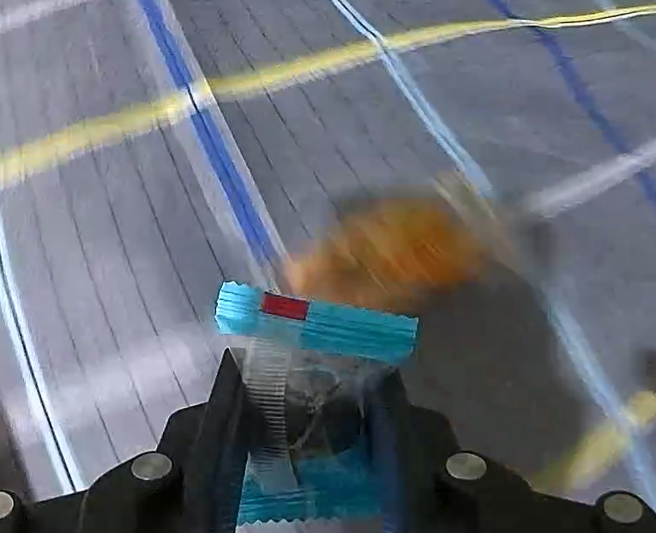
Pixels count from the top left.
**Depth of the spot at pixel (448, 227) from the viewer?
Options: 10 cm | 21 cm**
21 cm

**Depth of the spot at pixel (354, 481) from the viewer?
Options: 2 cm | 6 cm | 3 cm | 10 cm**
10 cm

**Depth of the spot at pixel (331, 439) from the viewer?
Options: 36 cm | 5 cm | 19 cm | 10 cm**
10 cm

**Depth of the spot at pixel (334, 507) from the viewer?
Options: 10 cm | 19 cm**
10 cm

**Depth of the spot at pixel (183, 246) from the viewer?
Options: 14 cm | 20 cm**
20 cm

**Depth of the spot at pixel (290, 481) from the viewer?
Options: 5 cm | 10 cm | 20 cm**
10 cm

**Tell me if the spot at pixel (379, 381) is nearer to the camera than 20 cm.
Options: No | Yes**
Yes

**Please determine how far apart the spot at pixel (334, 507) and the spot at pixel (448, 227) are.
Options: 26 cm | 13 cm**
13 cm

